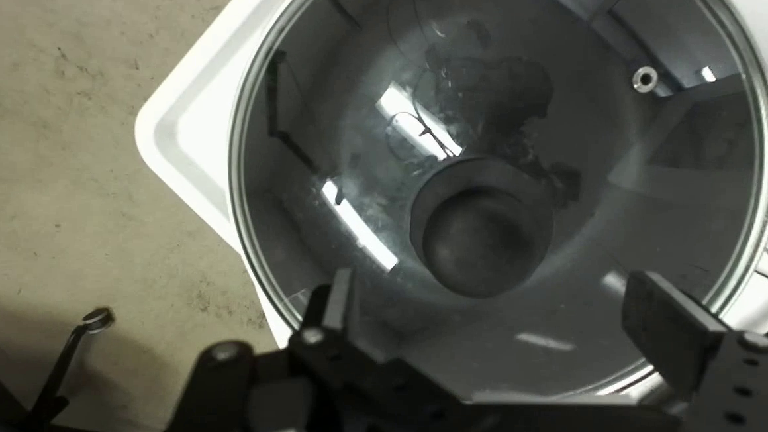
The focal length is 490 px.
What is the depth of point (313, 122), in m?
0.291
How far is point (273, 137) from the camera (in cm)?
27.1
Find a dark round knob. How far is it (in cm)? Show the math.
Pixel: (484, 241)
Endpoints: (434, 210), (528, 275)
Size in the image = √((528 - 434)² + (275 - 210)²) = 114 px
True size ≈ 4.4 cm
Depth = focal length × true size / size in the image = 490 × 4.4 / 114 = 18.9 cm
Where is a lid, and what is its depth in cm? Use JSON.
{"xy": [504, 146], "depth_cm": 29.7}
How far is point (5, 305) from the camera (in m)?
1.408
